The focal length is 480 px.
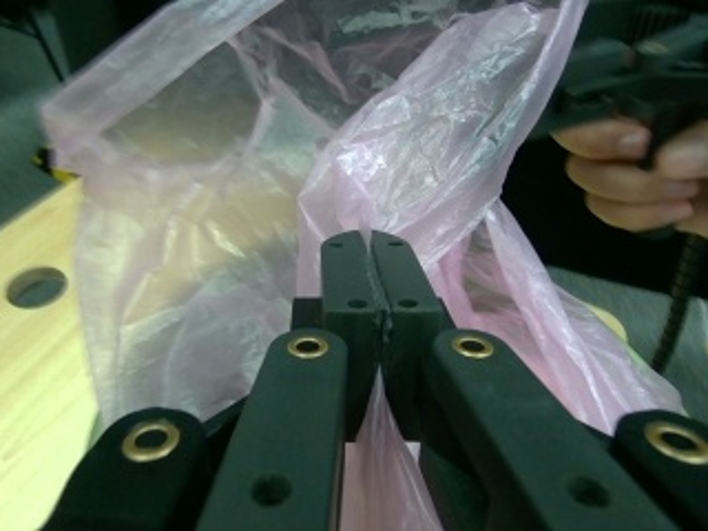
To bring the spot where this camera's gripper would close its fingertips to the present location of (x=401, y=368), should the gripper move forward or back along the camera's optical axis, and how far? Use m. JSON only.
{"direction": "back", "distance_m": 0.026}

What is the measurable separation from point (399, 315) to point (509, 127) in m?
0.09

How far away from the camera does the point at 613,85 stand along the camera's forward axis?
152mm

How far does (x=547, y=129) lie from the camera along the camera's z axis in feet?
0.51

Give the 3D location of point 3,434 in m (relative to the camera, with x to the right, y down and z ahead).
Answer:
(-0.249, 0.120, 0.322)

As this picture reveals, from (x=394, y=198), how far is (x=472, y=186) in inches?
1.07

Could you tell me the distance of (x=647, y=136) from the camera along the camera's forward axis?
0.594 feet

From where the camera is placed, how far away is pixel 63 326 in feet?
1.27

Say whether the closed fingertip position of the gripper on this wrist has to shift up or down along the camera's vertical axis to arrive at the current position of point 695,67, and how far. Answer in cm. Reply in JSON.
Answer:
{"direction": "up", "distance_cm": 6.2}

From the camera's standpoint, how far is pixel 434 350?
0.07 metres

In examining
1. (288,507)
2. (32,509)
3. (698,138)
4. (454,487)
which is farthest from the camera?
(32,509)

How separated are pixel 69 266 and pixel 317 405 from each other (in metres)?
0.46

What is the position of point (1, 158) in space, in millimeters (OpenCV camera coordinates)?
(-1132, -345, 1458)

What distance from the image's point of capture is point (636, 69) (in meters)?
0.15

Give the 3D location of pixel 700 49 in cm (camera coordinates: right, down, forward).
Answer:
(10.7, -6.7, 15.6)

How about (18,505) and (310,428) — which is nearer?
(310,428)

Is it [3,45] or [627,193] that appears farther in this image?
[3,45]

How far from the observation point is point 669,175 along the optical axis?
0.601 ft

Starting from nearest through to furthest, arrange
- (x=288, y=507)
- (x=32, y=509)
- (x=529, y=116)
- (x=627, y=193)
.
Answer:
(x=288, y=507) < (x=529, y=116) < (x=627, y=193) < (x=32, y=509)

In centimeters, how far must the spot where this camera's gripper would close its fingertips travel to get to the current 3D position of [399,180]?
4.7

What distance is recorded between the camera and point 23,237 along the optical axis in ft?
1.46

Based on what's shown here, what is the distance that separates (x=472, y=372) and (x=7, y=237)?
0.52 meters

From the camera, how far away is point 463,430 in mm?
65

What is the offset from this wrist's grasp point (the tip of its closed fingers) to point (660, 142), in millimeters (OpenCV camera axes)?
(106, -46, 65)

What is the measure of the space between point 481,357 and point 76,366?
0.39 m

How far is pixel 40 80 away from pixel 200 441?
2246mm
